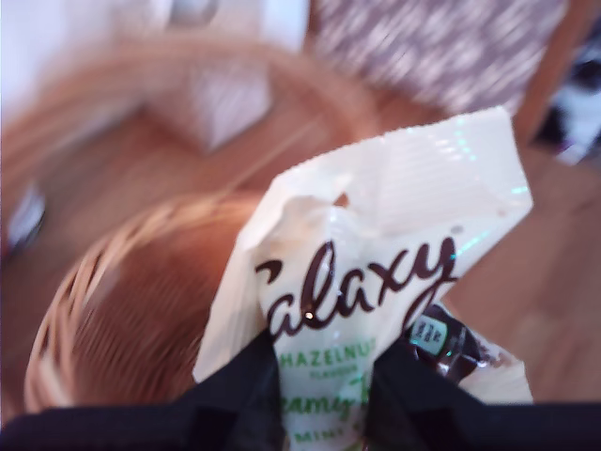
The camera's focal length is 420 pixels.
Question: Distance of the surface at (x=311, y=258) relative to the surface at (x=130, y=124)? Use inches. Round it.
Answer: About 17in

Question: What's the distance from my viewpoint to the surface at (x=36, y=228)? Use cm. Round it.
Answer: About 36cm

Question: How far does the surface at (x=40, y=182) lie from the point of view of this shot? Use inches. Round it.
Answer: About 16in

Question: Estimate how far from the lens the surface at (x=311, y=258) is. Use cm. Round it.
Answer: About 9cm

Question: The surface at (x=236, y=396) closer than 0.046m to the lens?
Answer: No

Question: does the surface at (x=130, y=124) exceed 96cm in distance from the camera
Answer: No

